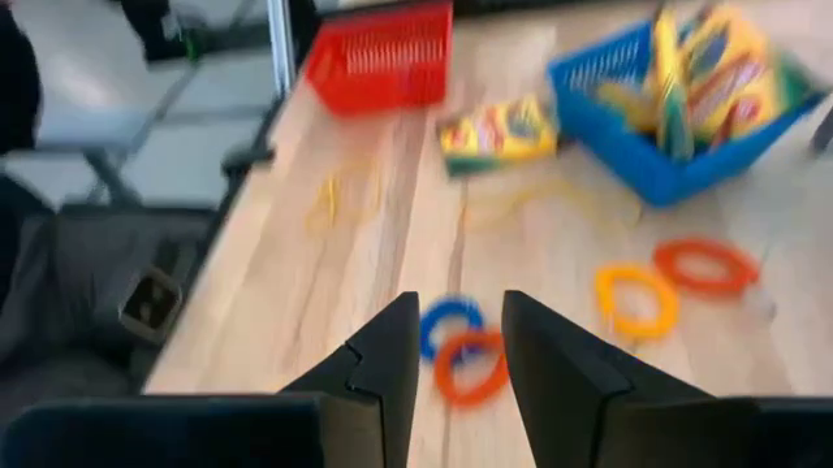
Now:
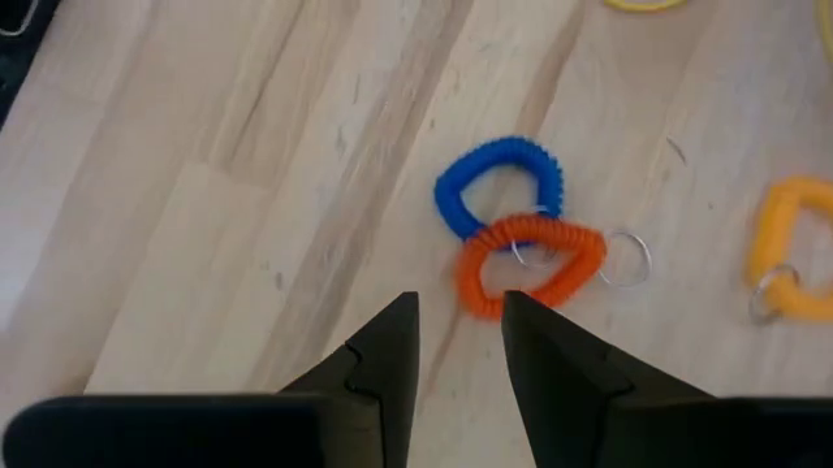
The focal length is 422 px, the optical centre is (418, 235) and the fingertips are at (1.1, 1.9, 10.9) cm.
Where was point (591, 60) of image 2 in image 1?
[474, 252]
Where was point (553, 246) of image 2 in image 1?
[488, 348]
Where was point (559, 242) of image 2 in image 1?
[489, 343]
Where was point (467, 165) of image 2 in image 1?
[425, 317]
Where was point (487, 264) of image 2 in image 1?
[455, 373]
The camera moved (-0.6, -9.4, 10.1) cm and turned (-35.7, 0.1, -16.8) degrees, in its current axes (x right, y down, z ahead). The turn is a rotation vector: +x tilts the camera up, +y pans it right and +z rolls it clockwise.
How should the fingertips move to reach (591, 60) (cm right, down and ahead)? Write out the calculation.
Match in image 1: (474, 252)
Lens distortion: small
With the camera's turn undone = (474, 252) rotated by (35.7, -0.1, 16.8) degrees = (519, -18)
Disparity in y = -18 - 60 = -78 px
Pixels from centre = -18 - 235 = -253 px
Depth = (focal length * move down - pixels from centre * move ahead) / disparity = (422 * (-9.4) - (-253) * 10.1) / (-78) = (-3966.8 - (-2555.3)) / (-78) = -1411.5 / (-78) = 18.1 cm
Right of the camera = (x - centre x) * depth / focal length = (591 - 418) * 18.1 / 422 = 7.4 cm
Down from the camera = (y - centre y) * depth / focal length = (60 - 235) * 18.1 / 422 = -7.5 cm
Offset = (right, down, depth) - fingertips = (7.4, -7.5, 18.1) - (1.1, 1.9, 10.9) = (6.3, -9.4, 7.2) cm
Between the fingers? no
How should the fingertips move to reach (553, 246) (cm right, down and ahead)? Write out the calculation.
Match in image 1: (488, 348)
Lens distortion: small
With the camera's turn undone = (488, 348) rotated by (35.7, -0.1, 16.8) degrees = (492, 96)
Disparity in y = 96 - 246 = -150 px
Pixels from centre = 96 - 235 = -139 px
Depth = (focal length * move down - pixels from centre * move ahead) / disparity = (422 * (-9.4) - (-139) * 10.1) / (-150) = (-3966.8 - (-1403.9)) / (-150) = -2562.9 / (-150) = 17.1 cm
Right of the camera = (x - centre x) * depth / focal length = (553 - 418) * 17.1 / 422 = 5.5 cm
Down from the camera = (y - centre y) * depth / focal length = (246 - 235) * 17.1 / 422 = 0.4 cm
Offset = (right, down, depth) - fingertips = (5.5, 0.4, 17.1) - (1.1, 1.9, 10.9) = (4.4, -1.5, 6.2) cm
Between the fingers? no
